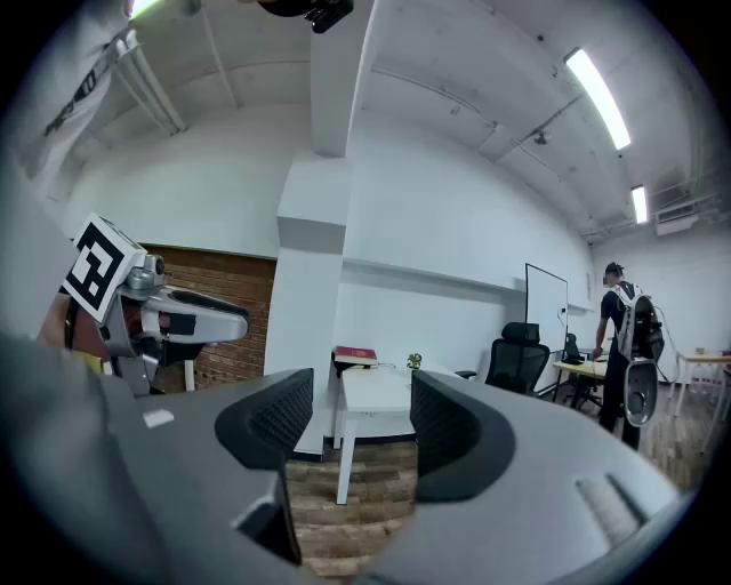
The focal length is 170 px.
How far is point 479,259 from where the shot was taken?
1.252 meters

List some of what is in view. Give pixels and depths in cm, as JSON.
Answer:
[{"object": "table", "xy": [377, 400], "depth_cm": 67.3}]

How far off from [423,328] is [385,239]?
0.736 metres

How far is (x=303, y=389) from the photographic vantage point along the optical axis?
8.4 cm

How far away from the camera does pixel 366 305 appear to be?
1.247 metres

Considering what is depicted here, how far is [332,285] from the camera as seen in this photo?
103.5 cm

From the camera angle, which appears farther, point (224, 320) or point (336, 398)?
point (336, 398)

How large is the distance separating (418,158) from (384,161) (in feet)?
1.109

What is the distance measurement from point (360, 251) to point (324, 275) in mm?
280

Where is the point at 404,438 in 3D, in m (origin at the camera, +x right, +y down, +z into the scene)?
(0.364, 1.306, 1.222)

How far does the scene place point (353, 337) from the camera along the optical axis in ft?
3.997

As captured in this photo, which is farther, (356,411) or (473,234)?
(473,234)

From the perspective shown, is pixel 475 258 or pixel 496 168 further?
pixel 496 168

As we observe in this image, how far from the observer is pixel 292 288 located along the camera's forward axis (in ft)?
3.275

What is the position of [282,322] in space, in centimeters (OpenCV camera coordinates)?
(-48.6, 19.9, 97.4)

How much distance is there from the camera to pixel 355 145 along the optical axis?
3.851 ft

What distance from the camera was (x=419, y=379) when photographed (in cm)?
8.4

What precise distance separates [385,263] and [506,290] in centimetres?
129.9
